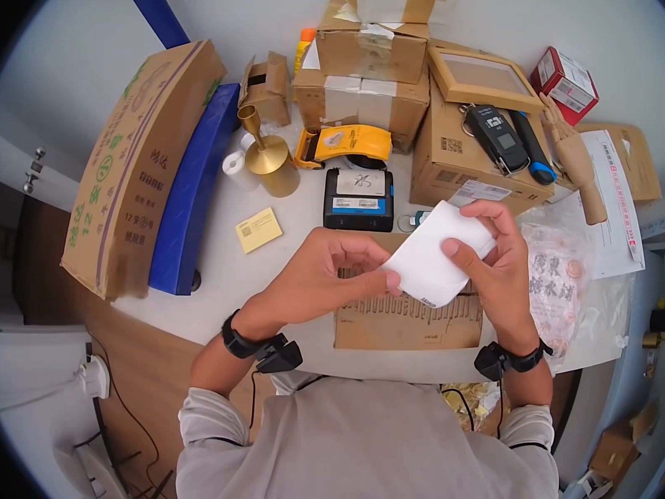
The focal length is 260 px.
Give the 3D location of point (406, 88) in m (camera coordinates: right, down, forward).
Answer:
(0.103, -0.235, 0.308)

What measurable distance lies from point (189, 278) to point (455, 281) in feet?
1.26

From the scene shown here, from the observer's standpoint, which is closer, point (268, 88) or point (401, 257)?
point (401, 257)

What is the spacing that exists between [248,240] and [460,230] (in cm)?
33.9

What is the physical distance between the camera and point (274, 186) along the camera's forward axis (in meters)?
0.43

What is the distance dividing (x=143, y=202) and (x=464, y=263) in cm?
42.3

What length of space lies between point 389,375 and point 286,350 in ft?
0.72

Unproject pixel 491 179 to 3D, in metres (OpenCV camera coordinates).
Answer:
(0.208, -0.093, 0.280)

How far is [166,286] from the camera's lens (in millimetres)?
341

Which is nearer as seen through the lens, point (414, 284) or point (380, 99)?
point (414, 284)

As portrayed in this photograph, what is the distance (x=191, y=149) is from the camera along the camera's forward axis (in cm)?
37.3

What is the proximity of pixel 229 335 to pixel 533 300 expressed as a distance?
0.49 metres

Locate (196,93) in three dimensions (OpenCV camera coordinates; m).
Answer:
(-0.244, -0.269, 0.338)

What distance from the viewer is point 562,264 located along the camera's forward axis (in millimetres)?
337

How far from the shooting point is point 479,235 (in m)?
0.23

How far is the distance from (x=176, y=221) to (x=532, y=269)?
2.047ft

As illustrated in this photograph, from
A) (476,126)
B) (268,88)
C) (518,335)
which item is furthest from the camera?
(268,88)

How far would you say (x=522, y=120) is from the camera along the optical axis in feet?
0.88

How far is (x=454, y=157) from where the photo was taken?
280 millimetres

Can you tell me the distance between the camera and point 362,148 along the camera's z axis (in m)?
0.37

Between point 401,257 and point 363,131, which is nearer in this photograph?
point 401,257

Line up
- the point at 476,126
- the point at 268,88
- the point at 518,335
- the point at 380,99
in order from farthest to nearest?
the point at 268,88
the point at 380,99
the point at 476,126
the point at 518,335

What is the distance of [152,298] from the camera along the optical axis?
0.43 metres
